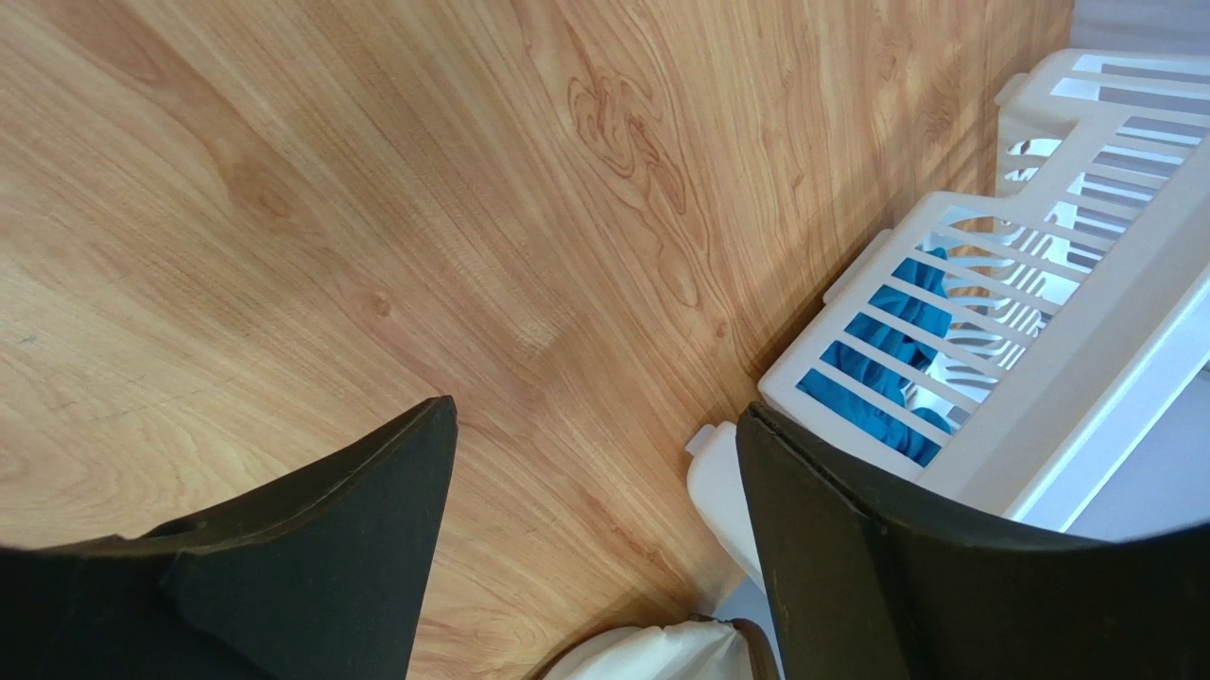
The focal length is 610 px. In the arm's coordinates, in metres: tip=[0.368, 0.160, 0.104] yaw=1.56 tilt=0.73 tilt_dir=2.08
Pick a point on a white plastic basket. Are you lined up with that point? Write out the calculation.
White plastic basket: at (1073, 348)
Where the gripper would land if lowered straight down: (439, 285)
Offset right in the image ~ 0.225 m
Offset up in the image ~ -0.049 m
Image right, in the arm's axes = (cos(yaw), sin(yaw)) = (cos(1.56), sin(1.56)) = (0.011, 1.000)
Image up, in the arm's axes = (-sin(yaw), cos(yaw)) = (-1.000, 0.011)
Move = offset right * image right + offset up * image up = 0.225 * (0.011, 1.000) + (-0.049) * (-1.000, 0.011) = (0.051, 0.224) m
Target = tip + move = (0.368, 0.160) + (0.051, 0.224) = (0.419, 0.384) m
Length of the move = sqrt(0.051**2 + 0.224**2) = 0.230 m
Lined up (within 0.02 m)? 0.230 >= 0.02, so no
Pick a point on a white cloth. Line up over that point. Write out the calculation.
White cloth: at (695, 650)
Where the gripper would land if lowered straight down: (439, 285)
Offset right in the image ~ 0.119 m
Offset up in the image ~ -0.289 m
Image right, in the arm's axes = (cos(yaw), sin(yaw)) = (cos(1.56), sin(1.56)) = (0.011, 1.000)
Image up, in the arm's axes = (-sin(yaw), cos(yaw)) = (-1.000, 0.011)
Move = offset right * image right + offset up * image up = 0.119 * (0.011, 1.000) + (-0.289) * (-1.000, 0.011) = (0.290, 0.116) m
Target = tip + move = (0.368, 0.160) + (0.290, 0.116) = (0.658, 0.276) m
Length of the move = sqrt(0.290**2 + 0.116**2) = 0.312 m
Lined up before the move (within 0.02 m)? 0.312 >= 0.02, so no
